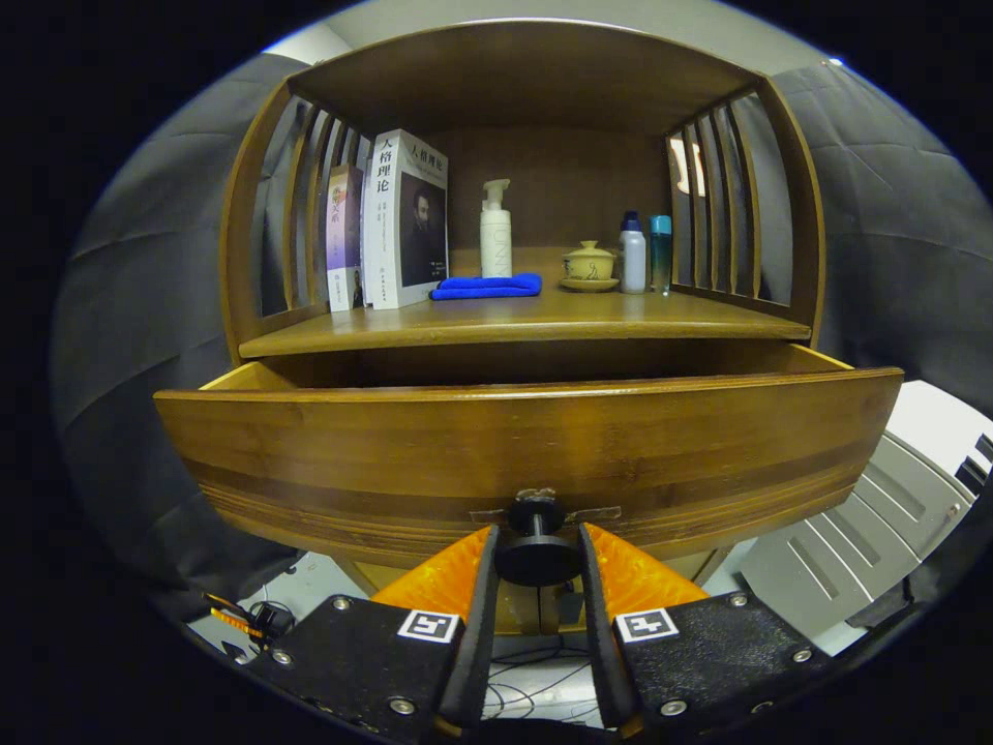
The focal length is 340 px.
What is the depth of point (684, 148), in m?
0.37
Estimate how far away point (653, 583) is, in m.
0.08
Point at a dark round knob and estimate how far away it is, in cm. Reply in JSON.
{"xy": [538, 557], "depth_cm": 11.4}
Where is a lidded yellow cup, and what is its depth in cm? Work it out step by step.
Pixel: (590, 266)
Opposite edges: (562, 262), (614, 270)
Apparent size = √((614 - 562)² + (270 - 262)²) = 53 px
True size ≈ 7.1 cm
Depth = focal length × true size / apparent size = 340 × 7.1 / 53 = 45.5 cm
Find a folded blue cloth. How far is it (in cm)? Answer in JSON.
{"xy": [487, 286], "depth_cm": 40.3}
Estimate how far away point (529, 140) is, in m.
0.44
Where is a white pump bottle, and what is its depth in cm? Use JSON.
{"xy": [497, 232], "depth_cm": 41.5}
